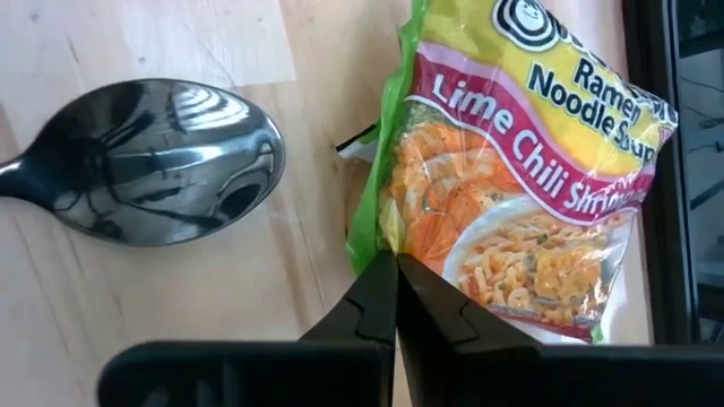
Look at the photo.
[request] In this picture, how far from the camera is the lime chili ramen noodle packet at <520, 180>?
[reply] 11.5 cm.
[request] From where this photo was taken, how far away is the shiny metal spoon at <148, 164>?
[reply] 7.9 cm.
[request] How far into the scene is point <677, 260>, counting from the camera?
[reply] 24.7 cm.
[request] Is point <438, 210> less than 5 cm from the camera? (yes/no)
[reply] No.
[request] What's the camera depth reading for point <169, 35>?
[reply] 9.3 cm.
